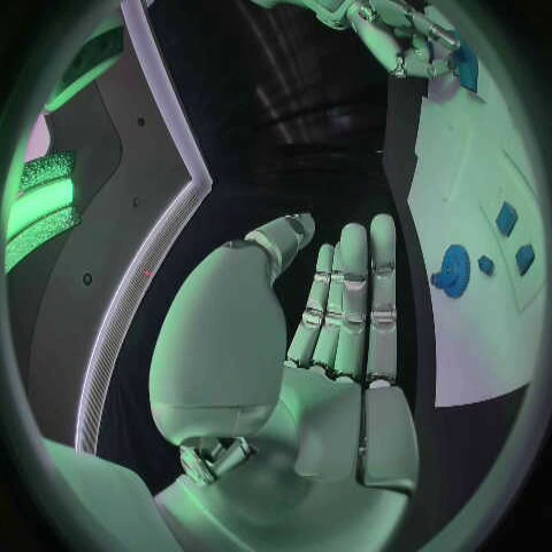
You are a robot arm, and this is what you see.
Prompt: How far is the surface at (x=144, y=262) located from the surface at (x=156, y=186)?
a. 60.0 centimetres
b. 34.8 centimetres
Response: a

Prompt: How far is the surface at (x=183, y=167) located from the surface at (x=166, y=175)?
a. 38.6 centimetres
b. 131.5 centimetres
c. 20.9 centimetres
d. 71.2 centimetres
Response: c

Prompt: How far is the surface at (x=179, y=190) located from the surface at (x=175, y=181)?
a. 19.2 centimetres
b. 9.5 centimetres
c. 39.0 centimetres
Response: b

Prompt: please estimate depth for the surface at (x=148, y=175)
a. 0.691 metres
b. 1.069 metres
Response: b

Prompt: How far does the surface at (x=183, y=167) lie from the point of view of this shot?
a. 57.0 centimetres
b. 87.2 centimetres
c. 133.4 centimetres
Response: c

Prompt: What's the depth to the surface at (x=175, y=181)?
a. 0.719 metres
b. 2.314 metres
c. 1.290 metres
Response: c

